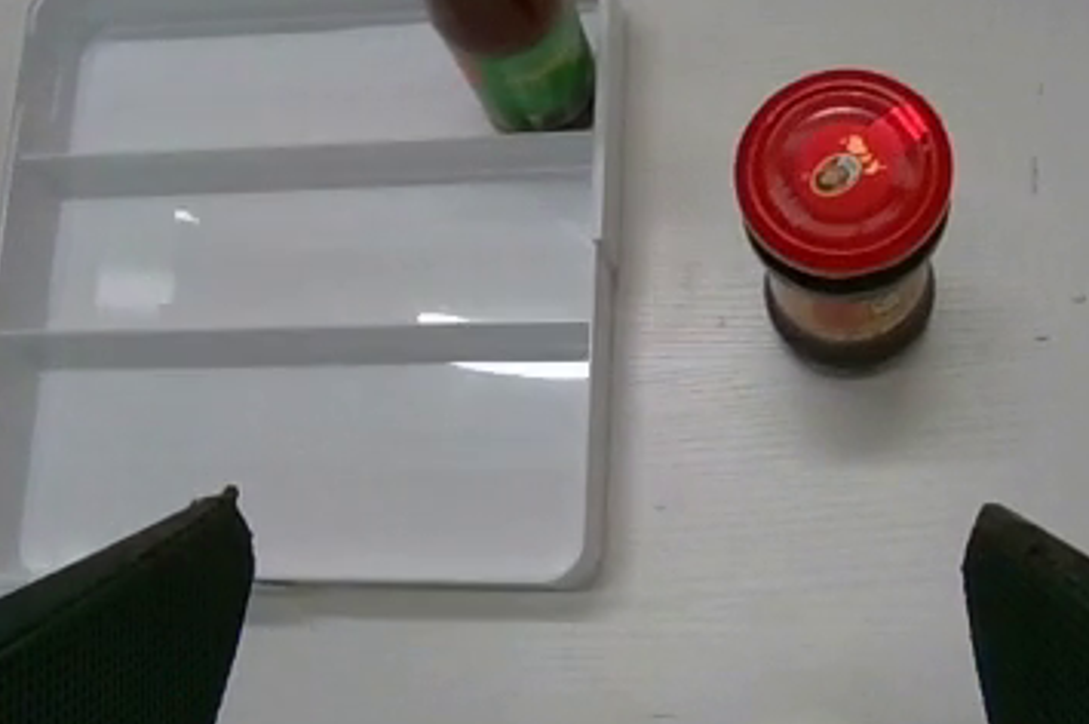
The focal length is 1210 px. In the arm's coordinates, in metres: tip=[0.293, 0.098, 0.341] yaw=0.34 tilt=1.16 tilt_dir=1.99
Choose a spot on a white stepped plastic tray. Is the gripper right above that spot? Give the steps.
White stepped plastic tray: pixel (317, 292)
Spot straight below the gripper: (794, 658)
Gap right in the image ~ -0.204 m
Gap up in the image ~ 0.157 m
Image right, in the arm's axes = (cos(yaw), sin(yaw)) = (cos(0.34), sin(0.34)) = (0.943, 0.333)
Image up, in the arm's axes = (-sin(yaw), cos(yaw)) = (-0.333, 0.943)
Move = gap right * image right + gap up * image up = -0.204 * (0.943, 0.333) + 0.157 * (-0.333, 0.943) = (-0.245, 0.080) m
New position = tip + move = (0.293, 0.098) + (-0.245, 0.080) = (0.048, 0.178) m
Length of the move = sqrt((-0.245)**2 + 0.080**2) = 0.258 m
Lined up (within 0.02 m)? 0.258 >= 0.02, so no
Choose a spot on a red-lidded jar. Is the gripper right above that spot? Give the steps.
Red-lidded jar: pixel (848, 154)
Spot straight below the gripper: (794, 658)
Gap right in the image ~ 0.030 m
Gap up in the image ~ 0.142 m
Image right, in the arm's axes = (cos(yaw), sin(yaw)) = (cos(0.34), sin(0.34)) = (0.943, 0.333)
Image up, in the arm's axes = (-sin(yaw), cos(yaw)) = (-0.333, 0.943)
Move = gap right * image right + gap up * image up = 0.030 * (0.943, 0.333) + 0.142 * (-0.333, 0.943) = (-0.019, 0.144) m
New position = tip + move = (0.293, 0.098) + (-0.019, 0.144) = (0.274, 0.242) m
Length of the move = sqrt((-0.019)**2 + 0.144**2) = 0.145 m
Lined up (within 0.02 m)? 0.145 >= 0.02, so no
